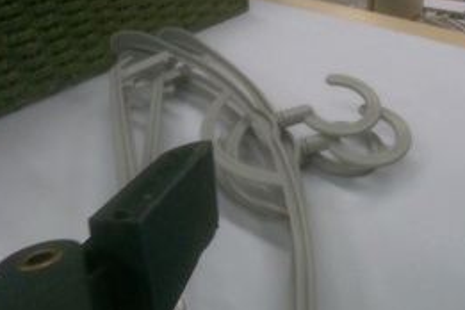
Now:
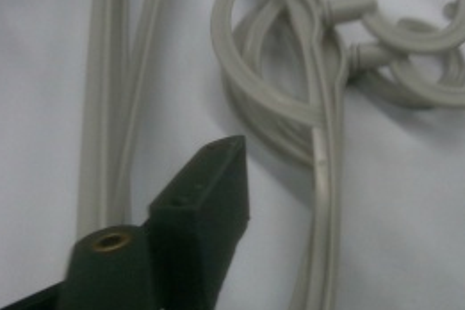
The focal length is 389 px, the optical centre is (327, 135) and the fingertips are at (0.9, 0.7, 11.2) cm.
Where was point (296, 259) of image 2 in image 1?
[283, 290]
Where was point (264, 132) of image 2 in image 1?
[246, 198]
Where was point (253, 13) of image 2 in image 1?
[227, 133]
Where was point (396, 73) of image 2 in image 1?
[333, 151]
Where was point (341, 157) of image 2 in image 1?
[305, 207]
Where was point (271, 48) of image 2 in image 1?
[243, 155]
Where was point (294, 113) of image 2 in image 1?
[267, 178]
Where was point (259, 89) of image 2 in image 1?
[238, 167]
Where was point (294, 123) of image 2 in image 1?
[269, 189]
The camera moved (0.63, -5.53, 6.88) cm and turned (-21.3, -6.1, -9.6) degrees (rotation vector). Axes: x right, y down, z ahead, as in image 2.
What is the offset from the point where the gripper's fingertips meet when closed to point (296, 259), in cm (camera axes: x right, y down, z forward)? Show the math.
Same point in image 1: (283, 290)
Lens distortion: small
Without the rotation = (283, 290) rotated by (21.3, 6.1, 9.6) degrees = (315, 133)
Shift in y = 133 − 259 = -126 px
Pixels from centre = 133 − 135 = -2 px
Depth = (focal length × move down − pixels from centre × move ahead) ÷ shift = (389 × (-5.53) − (-2) × 6.88) ÷ (-126) = (-2151.17 − (-13.76)) ÷ (-126) = -2137.41 ÷ (-126) = 17.0 cm
Right of the camera = (x − centre x) × depth ÷ focal length = (296 − 327) × 17.0 ÷ 389 = -1.4 cm
Down from the camera = (y − centre y) × depth ÷ focal length = (259 − 135) × 17.0 ÷ 389 = 5.4 cm
Offset = (right, down, depth) − fingertips = (-1.4, 5.4, 17.0) − (0.9, 0.7, 11.2) = (-2.3, 4.7, 5.8) cm
Would closing now pinch that exact spot? no
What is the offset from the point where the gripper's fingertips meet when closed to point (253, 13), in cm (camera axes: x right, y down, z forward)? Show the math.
Same point in image 1: (227, 133)
Lens distortion: small
Without the rotation = (227, 133) rotated by (21.3, 6.1, 9.6) degrees = (279, -31)
Shift in y = -31 − 13 = -44 px
Pixels from centre = -31 − 135 = -166 px
Depth = (focal length × move down − pixels from centre × move ahead) ÷ shift = (389 × (-5.53) − (-166) × 6.88) ÷ (-44) = (-2151.17 − (-1142.08)) ÷ (-44) = -1009.09 ÷ (-44) = 22.9 cm
Right of the camera = (x − centre x) × depth ÷ focal length = (253 − 327) × 22.9 ÷ 389 = -4.4 cm
Down from the camera = (y − centre y) × depth ÷ focal length = (13 − 135) × 22.9 ÷ 389 = -7.2 cm
Offset = (right, down, depth) − fingertips = (-4.4, -7.2, 22.9) − (0.9, 0.7, 11.2) = (-5.3, -7.9, 11.7) cm
Would closing now pinch that exact spot? no
